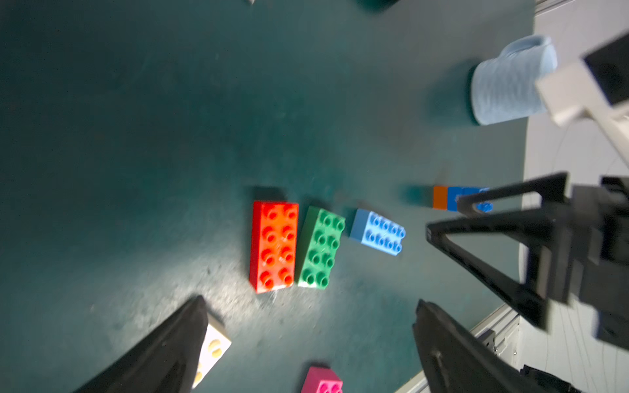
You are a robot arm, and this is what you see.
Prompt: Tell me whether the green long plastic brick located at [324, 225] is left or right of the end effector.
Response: right

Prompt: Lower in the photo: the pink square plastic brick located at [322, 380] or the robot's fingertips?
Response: the pink square plastic brick located at [322, 380]

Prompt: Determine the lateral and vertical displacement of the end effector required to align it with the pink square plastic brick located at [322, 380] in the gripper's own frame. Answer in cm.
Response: 0.9cm to the right, then 15.0cm down

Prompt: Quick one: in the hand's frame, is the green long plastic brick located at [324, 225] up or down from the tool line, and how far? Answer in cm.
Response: 2.3cm down

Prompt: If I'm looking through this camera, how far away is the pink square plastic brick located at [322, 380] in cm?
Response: 20.3cm

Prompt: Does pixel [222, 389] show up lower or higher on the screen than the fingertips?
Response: lower

